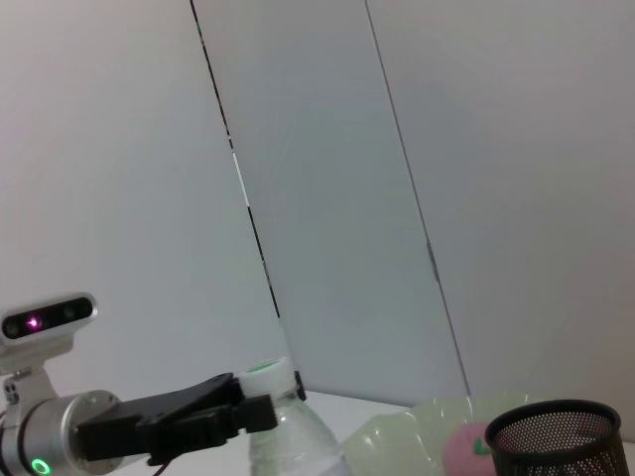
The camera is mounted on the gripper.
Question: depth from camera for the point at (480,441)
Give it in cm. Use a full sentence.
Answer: The picture puts the point at (480,441) at a depth of 53.1 centimeters.

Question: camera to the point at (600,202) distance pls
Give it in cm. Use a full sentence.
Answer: Relative to the camera, the point at (600,202) sits at a depth of 52.8 centimeters.

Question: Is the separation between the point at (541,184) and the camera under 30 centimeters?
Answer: No.

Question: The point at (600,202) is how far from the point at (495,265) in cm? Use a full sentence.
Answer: The real-world distance between the point at (495,265) and the point at (600,202) is approximately 13.8 centimeters.

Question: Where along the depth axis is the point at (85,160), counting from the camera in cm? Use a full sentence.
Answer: The scene depth at the point at (85,160) is 90.2 centimeters.

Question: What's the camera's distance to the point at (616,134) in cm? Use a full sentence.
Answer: The depth of the point at (616,134) is 50.2 centimeters.

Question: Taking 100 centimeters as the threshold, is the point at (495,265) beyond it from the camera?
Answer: No.

